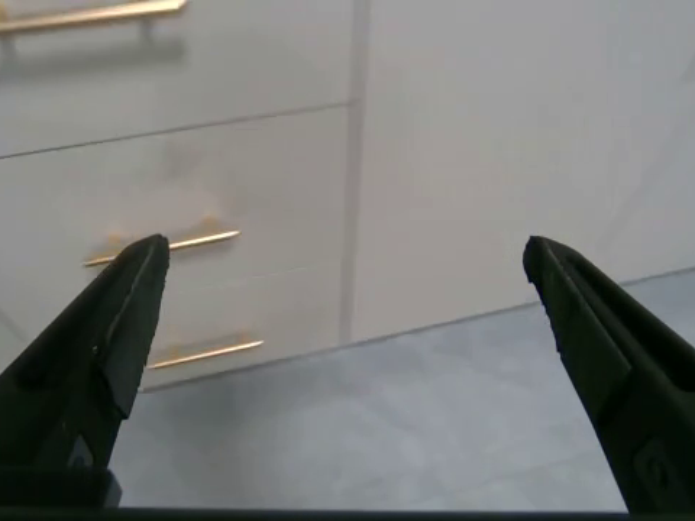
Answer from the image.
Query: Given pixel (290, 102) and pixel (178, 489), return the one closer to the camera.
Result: pixel (290, 102)
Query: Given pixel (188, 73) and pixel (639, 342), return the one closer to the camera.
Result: pixel (639, 342)
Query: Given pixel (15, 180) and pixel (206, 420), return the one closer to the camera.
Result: pixel (15, 180)
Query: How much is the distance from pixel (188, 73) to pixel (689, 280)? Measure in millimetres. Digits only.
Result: 1080
